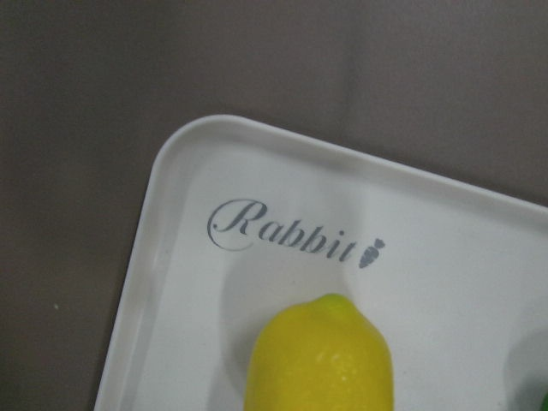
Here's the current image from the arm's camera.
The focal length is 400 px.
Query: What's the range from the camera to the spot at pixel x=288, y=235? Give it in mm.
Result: 201mm.
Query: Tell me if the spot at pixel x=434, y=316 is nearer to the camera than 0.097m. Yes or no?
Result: No.
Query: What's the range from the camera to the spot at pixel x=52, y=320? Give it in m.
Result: 0.204m.
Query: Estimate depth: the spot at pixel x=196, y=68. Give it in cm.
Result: 19.4cm.
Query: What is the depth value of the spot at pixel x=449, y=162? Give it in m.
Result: 0.201m.
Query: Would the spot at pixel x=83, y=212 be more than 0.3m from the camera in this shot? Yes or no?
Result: No.
